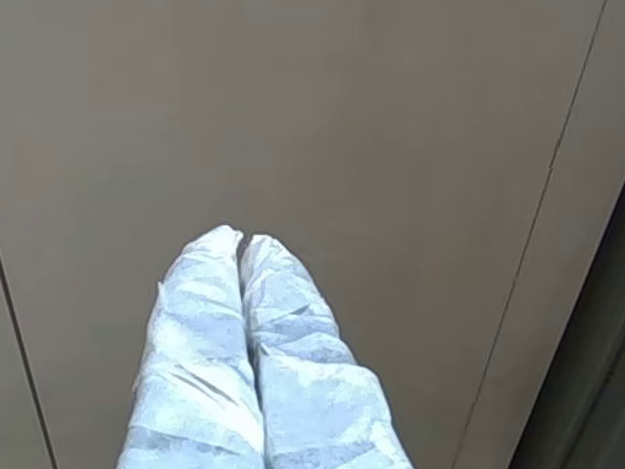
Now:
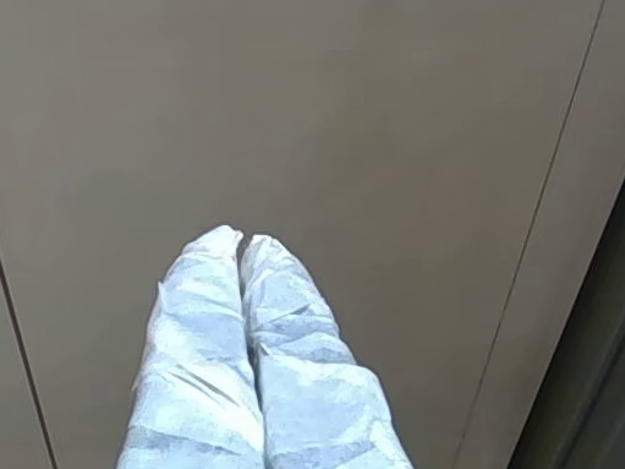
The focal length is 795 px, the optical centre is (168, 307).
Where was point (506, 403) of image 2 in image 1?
[507, 405]
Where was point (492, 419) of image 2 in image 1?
[492, 420]
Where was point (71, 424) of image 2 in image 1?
[71, 425]
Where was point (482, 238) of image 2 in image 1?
[483, 239]
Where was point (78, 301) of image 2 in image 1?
[79, 303]
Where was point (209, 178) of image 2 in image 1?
[210, 179]
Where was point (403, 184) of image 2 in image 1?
[403, 186]
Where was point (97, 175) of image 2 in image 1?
[97, 177]
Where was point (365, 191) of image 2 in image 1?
[365, 193]
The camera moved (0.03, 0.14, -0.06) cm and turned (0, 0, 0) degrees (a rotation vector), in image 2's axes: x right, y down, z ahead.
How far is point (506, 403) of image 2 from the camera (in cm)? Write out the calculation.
Match in image 1: (507, 405)
Lens distortion: small
With the camera's turn undone = (507, 405) rotated by (0, 0, 0) degrees = (507, 405)
Parallax in y = 405 − 403 = 2 px, too small to triangulate
Depth by eye ≈ 87.7 cm
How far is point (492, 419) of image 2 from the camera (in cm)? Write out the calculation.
Match in image 1: (492, 420)
Lens distortion: small
With the camera's turn undone = (492, 420) rotated by (0, 0, 0) degrees = (492, 420)
Parallax in y = 420 − 419 = 1 px, too small to triangulate
Depth by eye ≈ 89.4 cm
